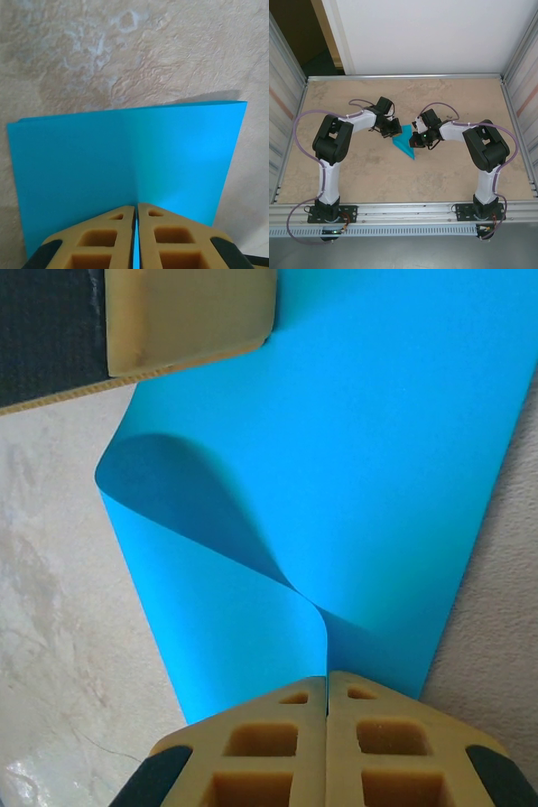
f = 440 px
Euclidean distance to the paper @ (352, 460) from fingertips: 4.9 centimeters.
